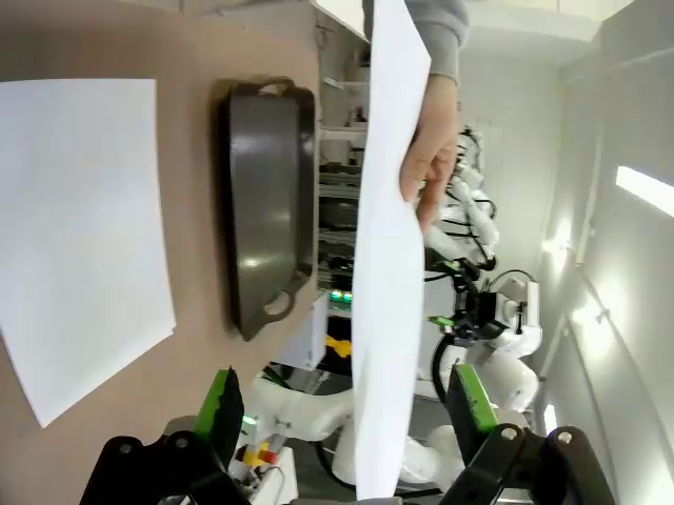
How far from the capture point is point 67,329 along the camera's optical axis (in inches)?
11.25

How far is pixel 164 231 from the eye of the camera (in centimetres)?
40.7

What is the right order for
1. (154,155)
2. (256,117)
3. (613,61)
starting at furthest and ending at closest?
(613,61) → (256,117) → (154,155)

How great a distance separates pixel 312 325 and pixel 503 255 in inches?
157.09

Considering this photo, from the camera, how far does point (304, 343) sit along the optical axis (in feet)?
7.425

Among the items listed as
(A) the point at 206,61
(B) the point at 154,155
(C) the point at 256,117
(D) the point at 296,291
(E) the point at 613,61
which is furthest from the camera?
(E) the point at 613,61

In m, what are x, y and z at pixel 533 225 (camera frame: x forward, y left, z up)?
(4.940, -2.854, 0.385)

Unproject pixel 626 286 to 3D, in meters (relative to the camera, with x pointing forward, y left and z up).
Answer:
(2.362, -2.296, -0.270)

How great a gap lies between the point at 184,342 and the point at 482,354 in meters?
0.568

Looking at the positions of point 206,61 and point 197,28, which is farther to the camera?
point 206,61

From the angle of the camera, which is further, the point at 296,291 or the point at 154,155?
the point at 296,291

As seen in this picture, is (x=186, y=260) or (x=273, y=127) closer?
(x=186, y=260)

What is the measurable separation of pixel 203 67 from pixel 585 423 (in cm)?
357.3

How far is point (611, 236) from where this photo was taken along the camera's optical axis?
108.02 inches

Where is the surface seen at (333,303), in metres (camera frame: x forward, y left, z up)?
(2.707, 0.008, -0.366)

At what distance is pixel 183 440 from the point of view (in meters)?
0.095

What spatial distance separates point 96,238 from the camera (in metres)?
0.311

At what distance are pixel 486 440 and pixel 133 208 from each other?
375 mm

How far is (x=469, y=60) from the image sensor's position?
178.13 inches

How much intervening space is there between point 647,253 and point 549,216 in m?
2.910

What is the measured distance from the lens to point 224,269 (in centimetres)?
54.1

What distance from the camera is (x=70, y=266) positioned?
28.5cm

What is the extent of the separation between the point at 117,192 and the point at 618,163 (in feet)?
11.937
